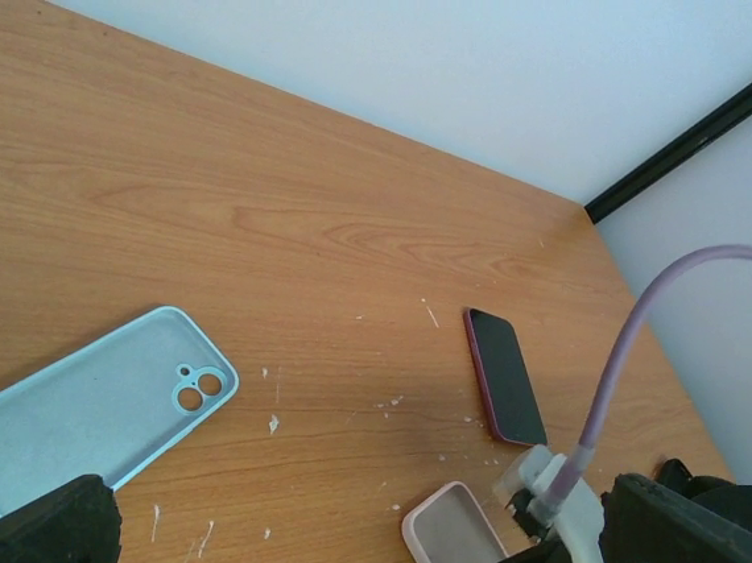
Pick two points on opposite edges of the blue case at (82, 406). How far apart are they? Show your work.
Physical size ≈ 7.9 cm
Edges: (58, 361), (124, 485)
Apparent size = √((124 - 58)² + (485 - 361)²) = 140 px
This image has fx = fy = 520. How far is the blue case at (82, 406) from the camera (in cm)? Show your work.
Distance = focal length × physical size / apparent size = 520 × 7.9 / 140 = 29.3 cm
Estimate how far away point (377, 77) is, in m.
0.593
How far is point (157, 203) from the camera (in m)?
0.391
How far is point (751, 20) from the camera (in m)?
0.645
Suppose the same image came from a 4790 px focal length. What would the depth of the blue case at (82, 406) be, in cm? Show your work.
Distance = focal length × physical size / apparent size = 4790 × 7.9 / 140 = 270.3 cm
